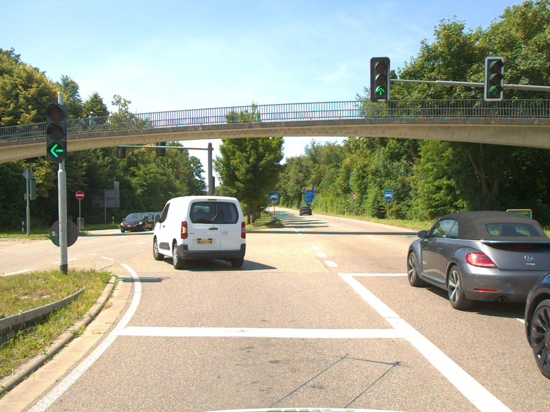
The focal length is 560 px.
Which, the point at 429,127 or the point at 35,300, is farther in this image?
the point at 429,127

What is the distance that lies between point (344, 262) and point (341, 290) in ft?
18.6

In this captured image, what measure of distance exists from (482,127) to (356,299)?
23.5 meters

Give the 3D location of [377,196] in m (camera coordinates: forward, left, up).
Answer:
(61.09, -11.34, 1.01)

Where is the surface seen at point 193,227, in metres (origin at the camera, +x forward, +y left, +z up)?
(13.43, 1.96, -0.49)

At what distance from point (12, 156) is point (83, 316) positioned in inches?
1402

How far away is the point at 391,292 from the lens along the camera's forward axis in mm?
10393

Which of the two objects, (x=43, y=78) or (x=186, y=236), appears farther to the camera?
(x=43, y=78)

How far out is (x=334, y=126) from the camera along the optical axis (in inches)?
1268

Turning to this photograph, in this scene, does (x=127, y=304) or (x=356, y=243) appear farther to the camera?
(x=356, y=243)

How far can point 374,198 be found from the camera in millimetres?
61442

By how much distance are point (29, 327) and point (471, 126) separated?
27932mm

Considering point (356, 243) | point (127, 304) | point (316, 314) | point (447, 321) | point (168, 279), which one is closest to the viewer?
point (447, 321)

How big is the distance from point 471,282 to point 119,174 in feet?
249

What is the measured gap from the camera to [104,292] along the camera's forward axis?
9712mm

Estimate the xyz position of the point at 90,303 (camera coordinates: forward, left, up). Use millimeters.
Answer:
(8346, 2754, -1388)

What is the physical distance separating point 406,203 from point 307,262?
37.1 meters

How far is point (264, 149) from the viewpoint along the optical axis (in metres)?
44.1

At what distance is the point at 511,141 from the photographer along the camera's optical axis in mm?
29834

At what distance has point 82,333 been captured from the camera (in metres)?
6.68

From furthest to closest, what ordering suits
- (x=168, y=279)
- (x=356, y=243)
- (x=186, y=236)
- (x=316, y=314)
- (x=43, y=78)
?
(x=43, y=78) → (x=356, y=243) → (x=186, y=236) → (x=168, y=279) → (x=316, y=314)

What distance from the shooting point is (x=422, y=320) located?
773 centimetres

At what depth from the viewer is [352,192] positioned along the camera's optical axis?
70281mm
